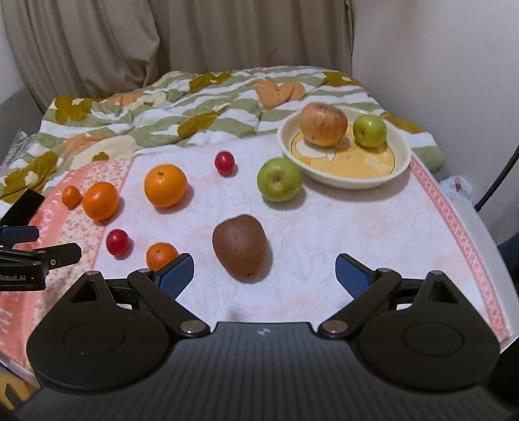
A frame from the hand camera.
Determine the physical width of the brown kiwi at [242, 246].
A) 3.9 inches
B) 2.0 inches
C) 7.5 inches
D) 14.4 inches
B
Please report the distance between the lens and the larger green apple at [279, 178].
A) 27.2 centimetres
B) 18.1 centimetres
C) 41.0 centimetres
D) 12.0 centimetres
A
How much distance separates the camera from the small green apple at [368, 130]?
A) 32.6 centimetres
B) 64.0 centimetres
A
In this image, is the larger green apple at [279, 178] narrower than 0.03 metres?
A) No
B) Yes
A
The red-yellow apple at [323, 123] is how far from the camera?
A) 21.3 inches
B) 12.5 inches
B
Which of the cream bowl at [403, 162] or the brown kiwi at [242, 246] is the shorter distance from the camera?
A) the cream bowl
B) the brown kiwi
B
